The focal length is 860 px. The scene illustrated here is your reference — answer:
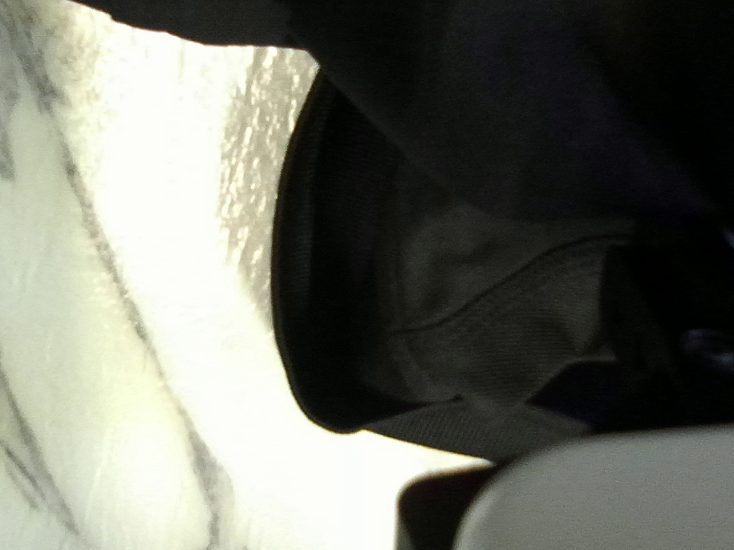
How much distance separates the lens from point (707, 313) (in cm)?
12.3

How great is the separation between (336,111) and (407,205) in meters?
0.03

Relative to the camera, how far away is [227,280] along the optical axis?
22.4 centimetres

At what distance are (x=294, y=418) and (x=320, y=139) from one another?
0.09 metres

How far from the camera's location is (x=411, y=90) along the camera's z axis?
0.543 ft

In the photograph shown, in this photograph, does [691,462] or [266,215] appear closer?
[691,462]

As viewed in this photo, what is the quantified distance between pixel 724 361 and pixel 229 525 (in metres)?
0.19

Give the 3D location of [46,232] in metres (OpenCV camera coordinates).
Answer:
(-0.081, -0.011, 0.217)

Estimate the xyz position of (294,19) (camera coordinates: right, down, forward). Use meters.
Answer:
(-0.015, -0.054, 0.181)

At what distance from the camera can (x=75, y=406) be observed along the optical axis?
9.60 inches

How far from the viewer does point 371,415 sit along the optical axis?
0.21 meters

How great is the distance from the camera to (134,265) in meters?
0.22

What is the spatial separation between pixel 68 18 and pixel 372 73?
0.07m

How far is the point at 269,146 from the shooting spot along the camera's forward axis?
0.21m

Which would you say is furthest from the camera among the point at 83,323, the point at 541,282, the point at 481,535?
the point at 83,323

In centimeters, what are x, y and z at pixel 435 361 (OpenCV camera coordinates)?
(1.5, 1.9, 19.3)

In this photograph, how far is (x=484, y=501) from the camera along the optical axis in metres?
0.08

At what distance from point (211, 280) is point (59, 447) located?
2.93 inches

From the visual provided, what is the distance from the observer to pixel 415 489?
0.336 feet

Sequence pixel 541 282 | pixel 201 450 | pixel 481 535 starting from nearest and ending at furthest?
pixel 481 535
pixel 541 282
pixel 201 450

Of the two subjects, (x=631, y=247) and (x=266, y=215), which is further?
(x=266, y=215)

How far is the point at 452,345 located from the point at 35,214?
4.27 inches

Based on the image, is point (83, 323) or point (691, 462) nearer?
point (691, 462)
